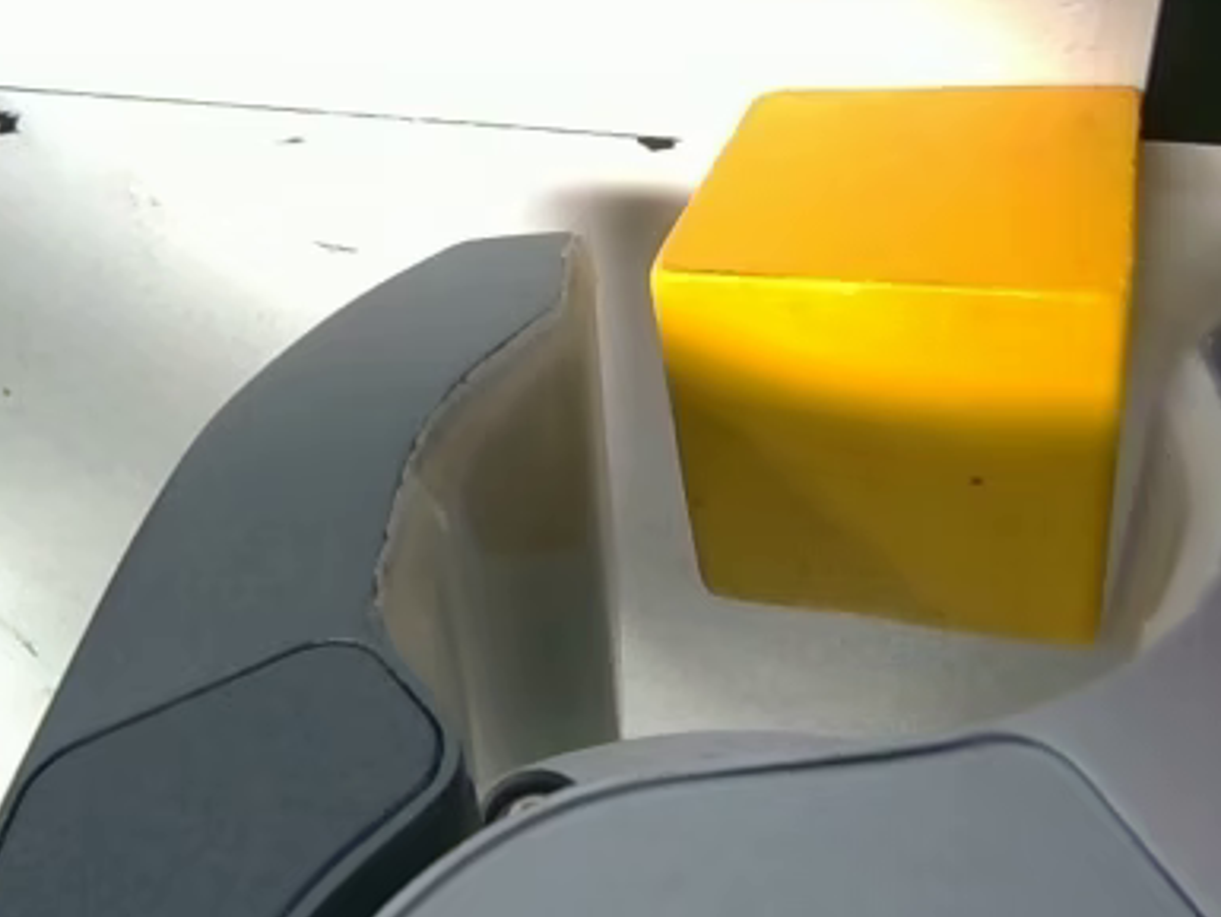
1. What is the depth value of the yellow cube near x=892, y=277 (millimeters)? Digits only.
101
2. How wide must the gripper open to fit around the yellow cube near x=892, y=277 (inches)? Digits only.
1.5
